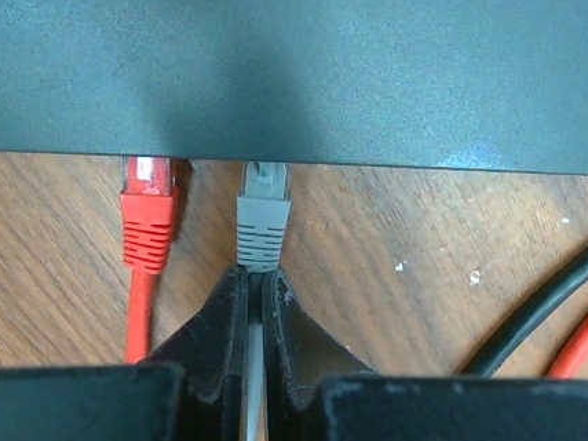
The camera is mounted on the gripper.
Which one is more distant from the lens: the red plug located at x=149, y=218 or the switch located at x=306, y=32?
the red plug
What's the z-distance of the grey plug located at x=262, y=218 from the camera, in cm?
13.2 centimetres
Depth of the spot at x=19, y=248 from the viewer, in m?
0.152 metres
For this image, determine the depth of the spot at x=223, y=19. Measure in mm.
107 millimetres
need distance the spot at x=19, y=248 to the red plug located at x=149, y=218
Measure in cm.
4.7 centimetres
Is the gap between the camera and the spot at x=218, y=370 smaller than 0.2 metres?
yes
